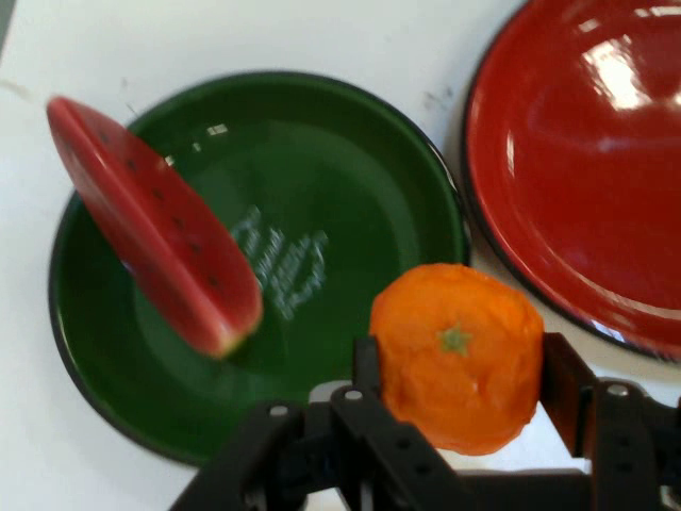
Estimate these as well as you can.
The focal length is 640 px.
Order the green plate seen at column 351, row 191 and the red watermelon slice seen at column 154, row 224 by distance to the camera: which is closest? red watermelon slice
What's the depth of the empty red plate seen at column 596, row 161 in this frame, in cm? 35.5
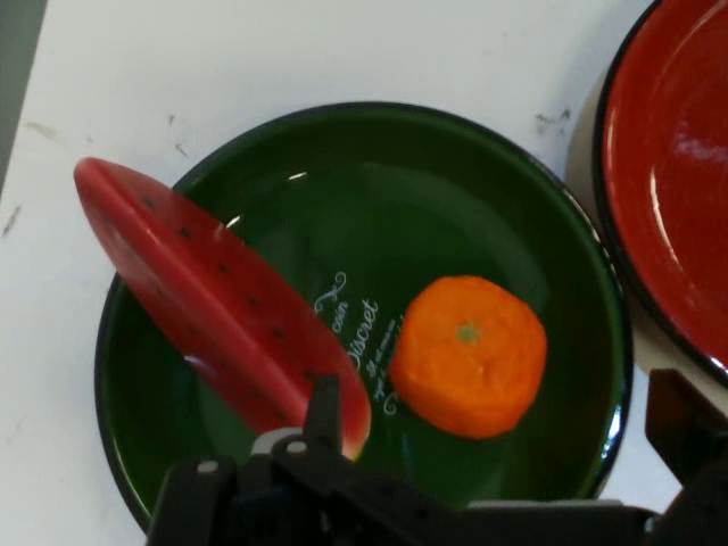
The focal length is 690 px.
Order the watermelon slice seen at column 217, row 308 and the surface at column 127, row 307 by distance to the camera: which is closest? watermelon slice seen at column 217, row 308
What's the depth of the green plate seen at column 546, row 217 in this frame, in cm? 29.4
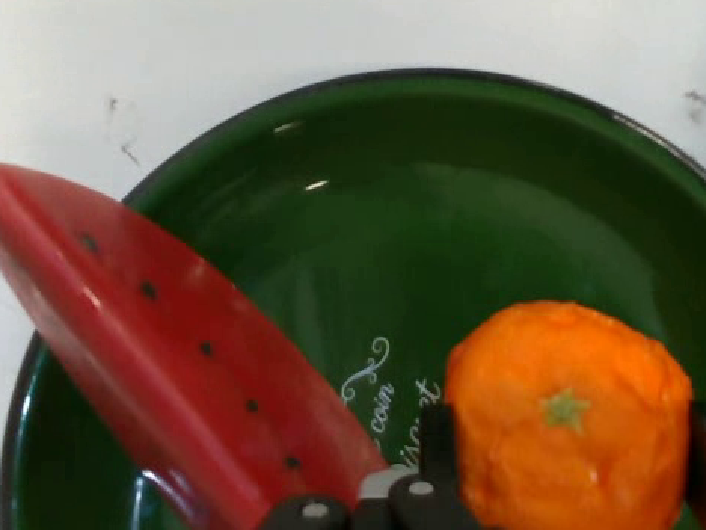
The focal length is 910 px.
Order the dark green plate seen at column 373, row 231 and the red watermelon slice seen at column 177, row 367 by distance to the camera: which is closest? red watermelon slice
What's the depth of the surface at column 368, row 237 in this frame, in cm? 28.3
